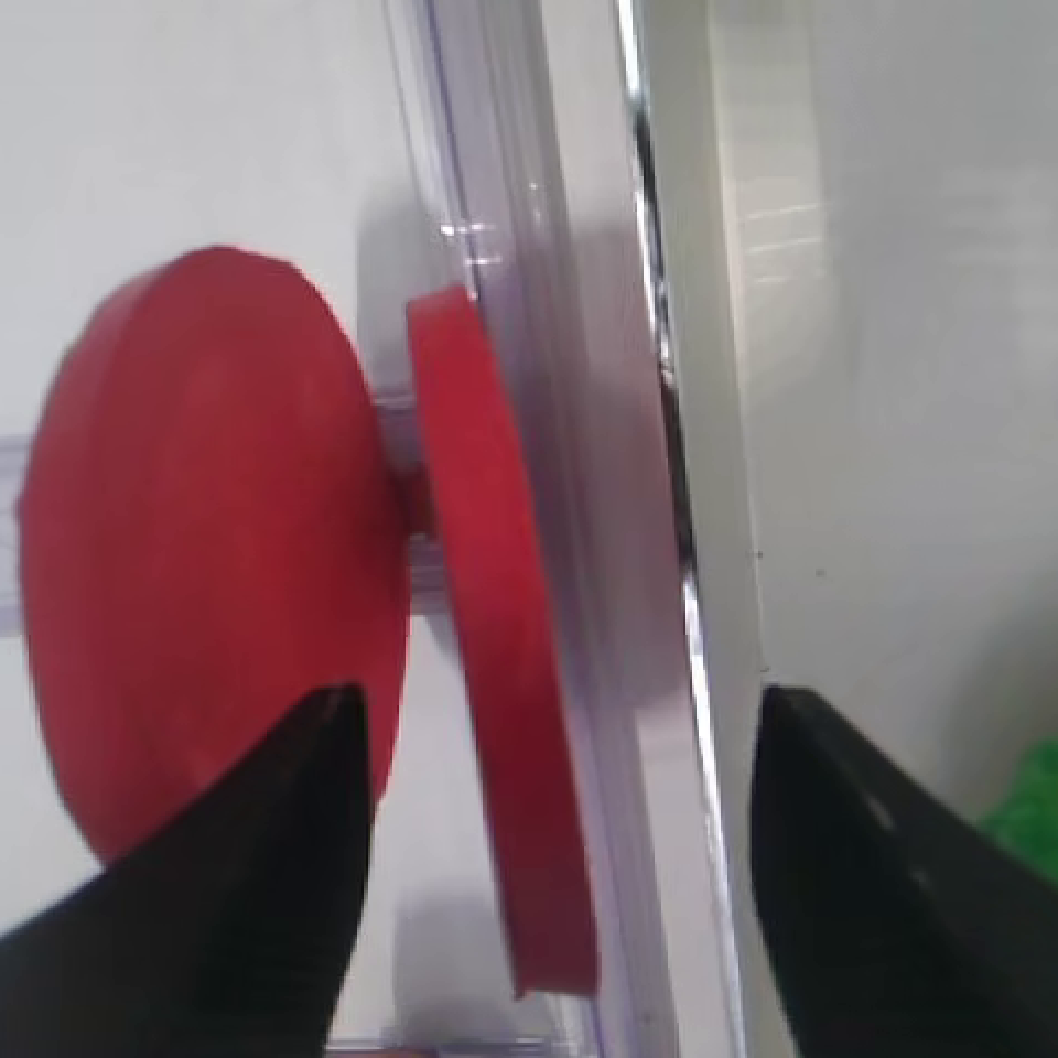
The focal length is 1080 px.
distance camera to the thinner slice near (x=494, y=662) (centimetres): 10
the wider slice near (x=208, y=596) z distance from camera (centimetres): 11
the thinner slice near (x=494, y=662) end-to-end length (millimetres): 75
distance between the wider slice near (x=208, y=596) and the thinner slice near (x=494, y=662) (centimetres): 3
